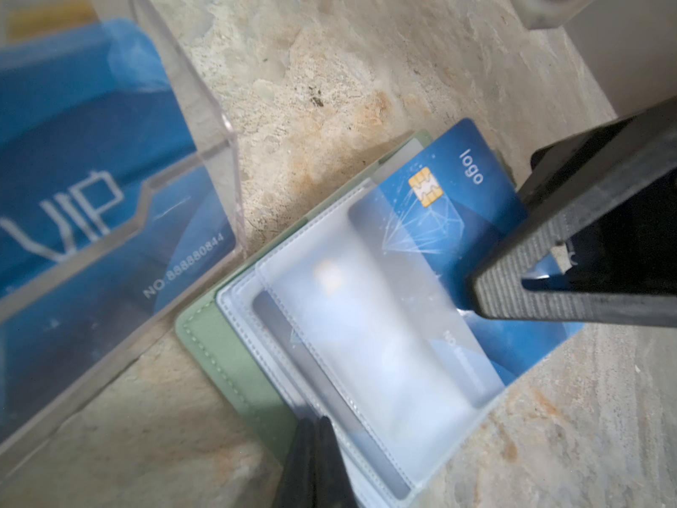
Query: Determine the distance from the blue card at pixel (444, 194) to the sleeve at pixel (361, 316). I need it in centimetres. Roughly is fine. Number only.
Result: 5
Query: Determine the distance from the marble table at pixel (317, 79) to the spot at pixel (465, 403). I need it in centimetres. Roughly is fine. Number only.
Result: 15
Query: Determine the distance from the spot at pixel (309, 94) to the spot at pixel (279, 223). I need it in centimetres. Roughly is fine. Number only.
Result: 7
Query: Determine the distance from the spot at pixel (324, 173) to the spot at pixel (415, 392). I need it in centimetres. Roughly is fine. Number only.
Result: 9
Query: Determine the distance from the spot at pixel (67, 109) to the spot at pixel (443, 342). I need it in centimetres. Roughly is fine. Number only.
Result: 12
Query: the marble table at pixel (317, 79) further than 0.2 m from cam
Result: no
